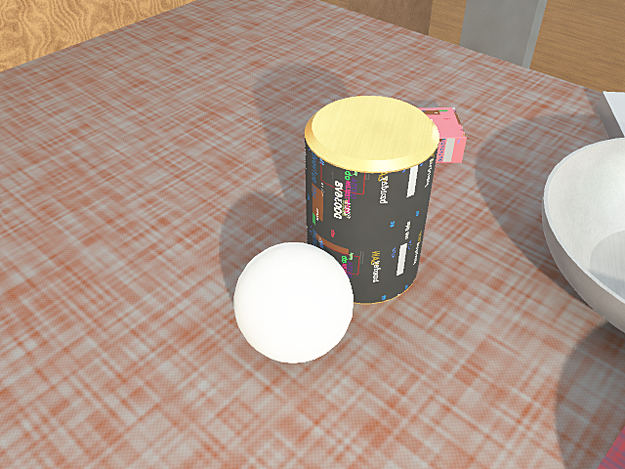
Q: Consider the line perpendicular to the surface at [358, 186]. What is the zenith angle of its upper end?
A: 90 degrees.
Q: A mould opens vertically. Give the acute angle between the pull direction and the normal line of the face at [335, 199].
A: 90 degrees.
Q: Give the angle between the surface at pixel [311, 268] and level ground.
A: 21 degrees.
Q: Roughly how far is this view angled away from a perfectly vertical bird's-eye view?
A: 48 degrees.
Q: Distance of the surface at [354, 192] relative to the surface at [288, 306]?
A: 6.8 cm.
